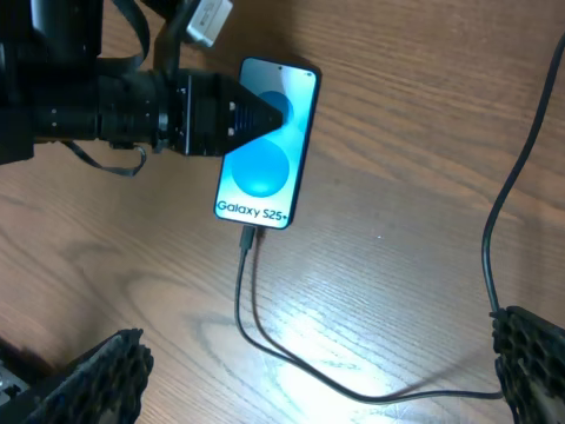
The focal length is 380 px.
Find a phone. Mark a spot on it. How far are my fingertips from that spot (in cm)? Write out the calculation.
Where the fingertips would meet: pixel (304, 350), depth: about 9.5 cm
Phone: pixel (260, 170), depth: about 37.1 cm
Forward = object depth - fingertip depth = 37.1 - 9.5 = 27.6 cm
Right of the fingertips: about -4.3 cm
Down from the fingertips: about -7.4 cm
Total distance = sqrt(forward^2 + right^2 + down^2) = sqrt(27.6^2 + (-4.3)^2 + (-7.4)^2) = 28.9 cm
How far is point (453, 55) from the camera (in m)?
0.331
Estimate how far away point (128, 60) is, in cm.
29.0
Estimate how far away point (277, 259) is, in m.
0.389
